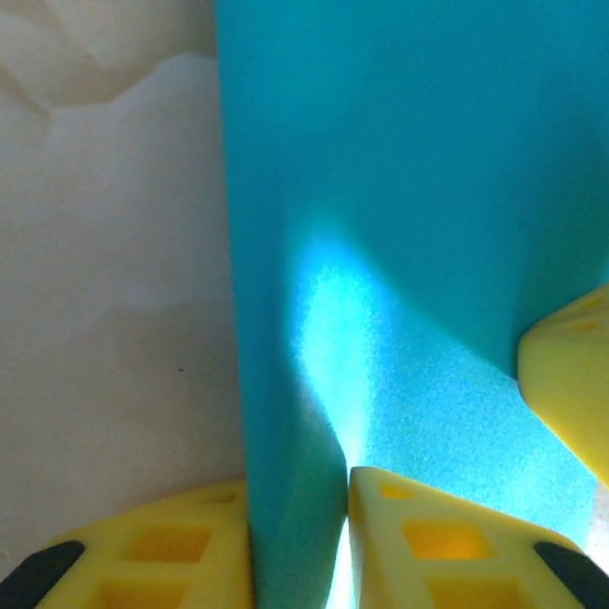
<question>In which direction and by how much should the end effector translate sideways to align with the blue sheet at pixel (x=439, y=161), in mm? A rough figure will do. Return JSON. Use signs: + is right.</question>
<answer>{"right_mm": 22}</answer>
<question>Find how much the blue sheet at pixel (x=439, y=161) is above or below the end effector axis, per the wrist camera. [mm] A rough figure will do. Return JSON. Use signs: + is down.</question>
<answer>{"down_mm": -57}</answer>
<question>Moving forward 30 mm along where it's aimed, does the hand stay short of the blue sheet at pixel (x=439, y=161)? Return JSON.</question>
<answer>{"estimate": false}</answer>
